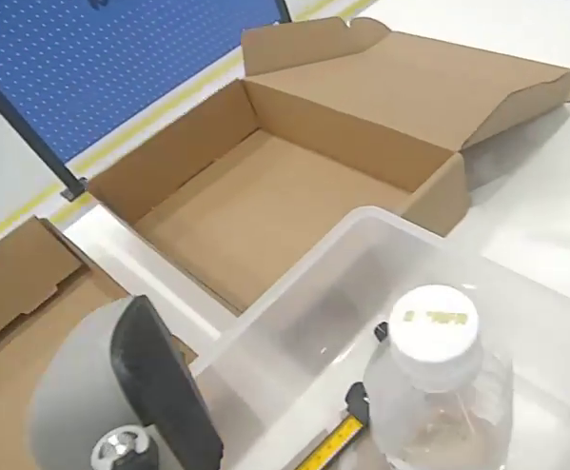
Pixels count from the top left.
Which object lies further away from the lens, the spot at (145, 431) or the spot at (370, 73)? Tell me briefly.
Probably the spot at (370, 73).
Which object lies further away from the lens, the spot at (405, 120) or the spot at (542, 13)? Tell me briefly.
Probably the spot at (542, 13).
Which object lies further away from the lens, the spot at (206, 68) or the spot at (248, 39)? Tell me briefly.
Probably the spot at (206, 68).
